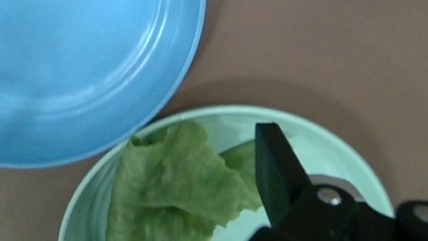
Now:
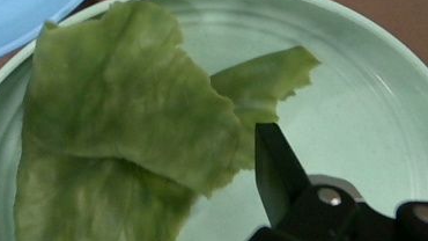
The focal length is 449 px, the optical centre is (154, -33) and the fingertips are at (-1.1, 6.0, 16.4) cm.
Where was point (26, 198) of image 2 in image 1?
[115, 230]
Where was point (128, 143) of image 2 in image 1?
[176, 198]
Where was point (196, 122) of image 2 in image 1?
[216, 184]
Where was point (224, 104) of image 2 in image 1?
[234, 173]
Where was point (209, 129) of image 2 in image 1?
[225, 187]
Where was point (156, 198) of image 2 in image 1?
[192, 227]
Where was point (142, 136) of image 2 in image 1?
[185, 194]
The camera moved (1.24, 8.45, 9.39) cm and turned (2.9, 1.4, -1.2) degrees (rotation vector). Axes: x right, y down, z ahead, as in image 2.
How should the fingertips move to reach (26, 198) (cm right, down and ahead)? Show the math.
Match in image 1: (115, 230)
Lens distortion: small
Corrected for the turn = (115, 230) rotated by (-2.9, -1.4, 1.2) degrees = (97, 261)
Parallax in x = 97 - 26 = 71 px
Pixels from centre = 97 - 154 = -57 px
Depth = (focal length * move right - pixels from centre * move ahead) / parallax = (449 * 1.24 - (-57) * 9.39) / 71 = (556.76 - (-535.23)) / 71 = 1091.99 / 71 = 15.4 cm
Right of the camera = (x - centre x) * depth / focal length = (26 - 154) * 15.4 / 449 = -4.4 cm
Down from the camera = (y - centre y) * depth / focal length = (198 - (-33)) * 15.4 / 449 = 7.9 cm
From the fingertips = (right, down, depth) - fingertips = (-4.4, 7.9, 15.4) - (-1.1, 6.0, 16.4) = (-3.3, 1.9, -1.0) cm
If I closed now, would that point be between the fingertips? no
